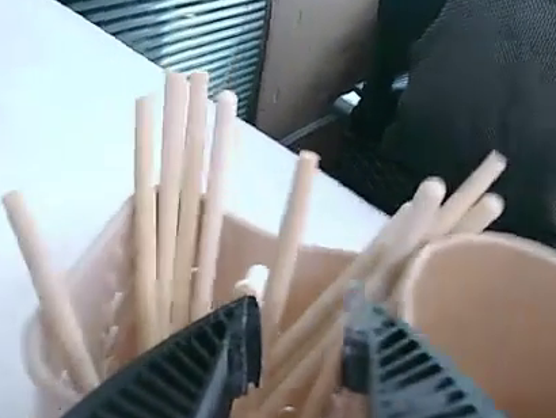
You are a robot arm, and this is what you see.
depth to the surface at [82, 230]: 0.414m
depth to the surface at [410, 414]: 0.094m
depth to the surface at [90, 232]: 0.414m
